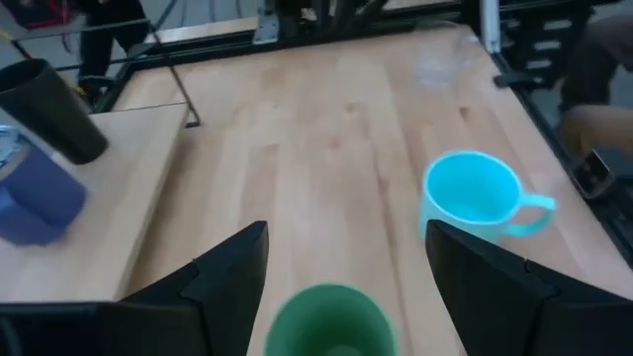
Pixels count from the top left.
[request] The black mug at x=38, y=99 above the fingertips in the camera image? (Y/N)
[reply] Y.
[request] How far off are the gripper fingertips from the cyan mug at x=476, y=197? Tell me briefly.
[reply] About 28.7 cm.
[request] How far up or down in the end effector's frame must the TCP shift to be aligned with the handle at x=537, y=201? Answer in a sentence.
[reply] It's 6.1 cm down in the gripper's frame.
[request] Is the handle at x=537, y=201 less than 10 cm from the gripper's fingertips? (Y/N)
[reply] N
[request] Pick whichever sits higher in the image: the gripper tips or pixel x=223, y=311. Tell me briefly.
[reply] In the image, the gripper tips appear higher than pixel x=223, y=311.
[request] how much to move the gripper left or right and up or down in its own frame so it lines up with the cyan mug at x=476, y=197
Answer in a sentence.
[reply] Shift 16.0 cm right and 7.9 cm down.
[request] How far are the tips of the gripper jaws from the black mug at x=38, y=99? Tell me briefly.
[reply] Roughly 44.9 cm.
